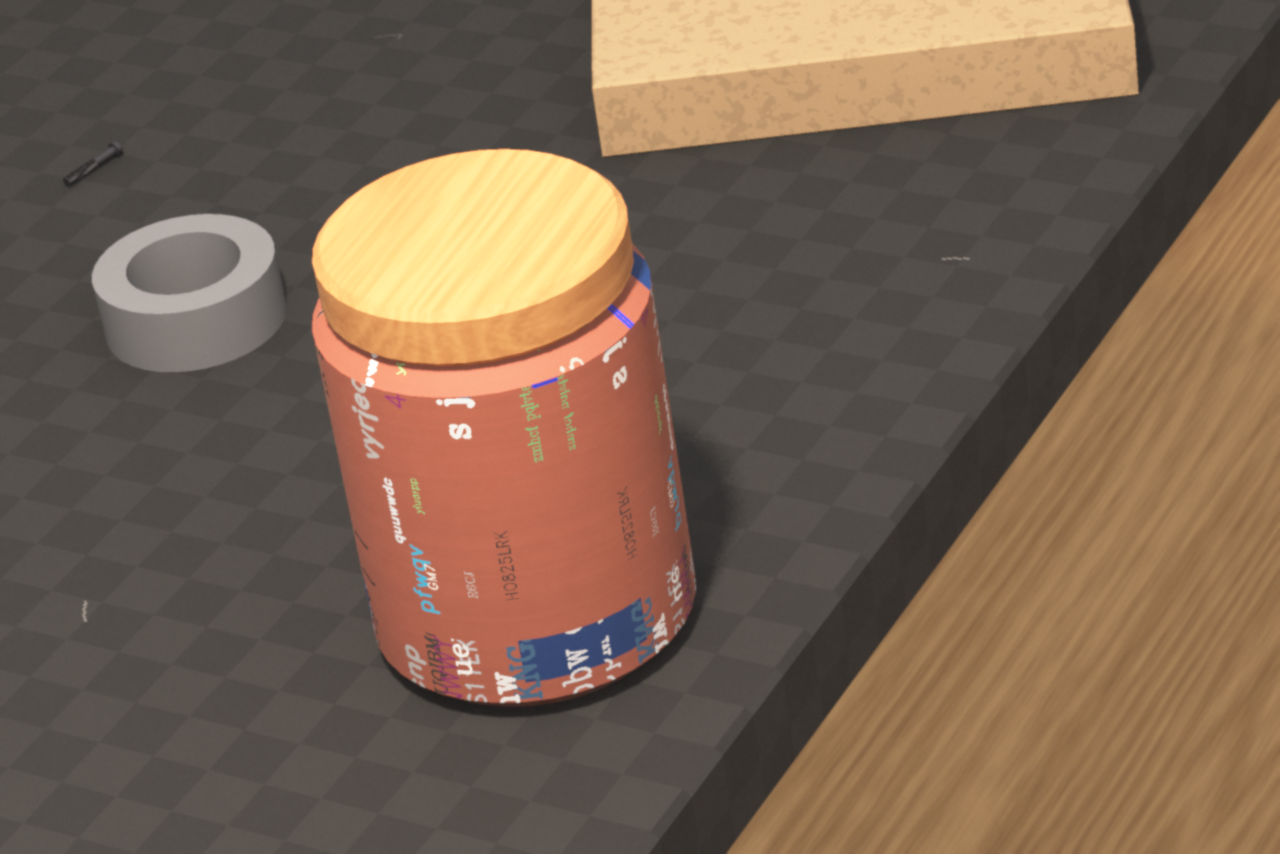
What's the 3D distance the bolt at pixel (94,163) to the jar at pixel (503,426)? Tell me briefly.
Roughly 0.327 meters in a straight line.
how far between the spot at pixel (509,312) and the spot at pixel (563,251)
Tell me briefly.
Around 0.023 meters, point to point.
The spot at pixel (1081,401) from the spot at pixel (679,83), distance? Tell me briefly.
1.574 meters
distance camera the jar at pixel (503,426)
Tell me briefly.
Roughly 0.915 meters.
